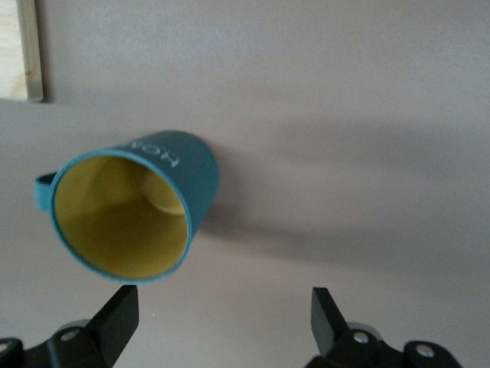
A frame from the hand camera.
In image terms, which way, left or right, should the gripper shift to go from the handle located at (43, 182) over to the cup located at (126, 205)? Answer in JSON. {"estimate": "right"}
A list of the two items meant to run from left to right was accidentally written right to left. Which item heads that mistaken list, the handle located at (43, 182) or the cup located at (126, 205)? Answer in JSON. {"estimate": "the cup"}
Suppose you stand behind the camera facing the same way. Which shoulder, right or left, is the cutting board located at (21, 83) closer to? Answer in JSON. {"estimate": "left"}
